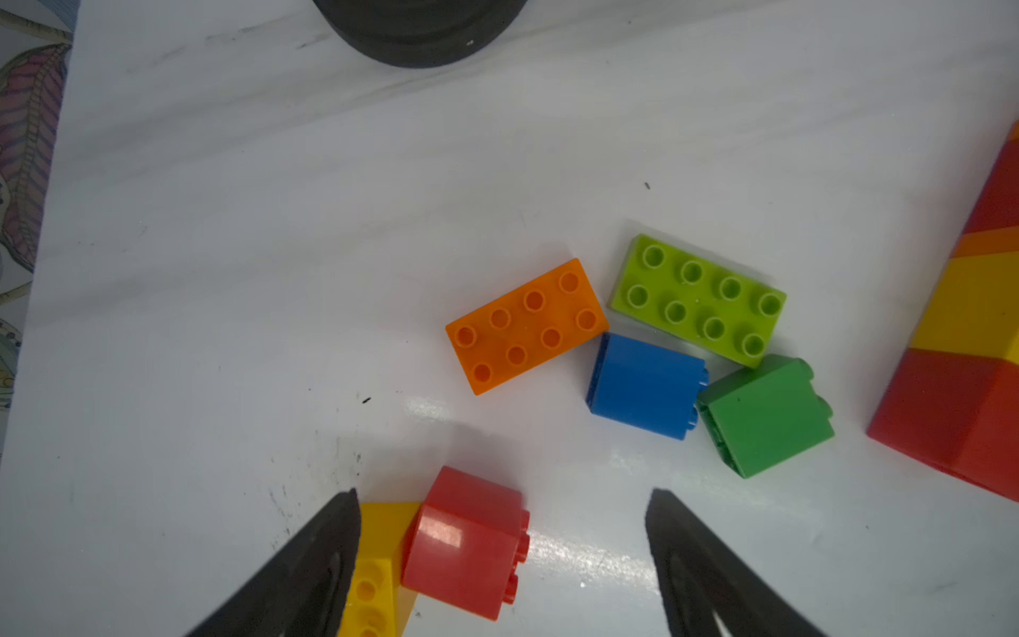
Rotate this picture by 180°. Which side is the lime brick located at (697,300) on relative to the red brick located at (466,543), right or left? Answer: left
If the blue brick located at (645,386) were nudged slightly to the right in the image, would the gap between it and the yellow brick located at (377,563) in the photo shrink? Answer: no
A vertical line sweeps across the photo from left to right. Which does it reach last, the lime brick located at (697,300) or the yellow brick located at (377,563)? Answer: the lime brick
After mirroring the image top-to-bottom, is the green brick located at (766,415) on the right or left side? Answer: right
If the photo is flipped horizontally, on which side of the red brick located at (466,543) would the green brick located at (766,415) appear: left or right? Answer: left
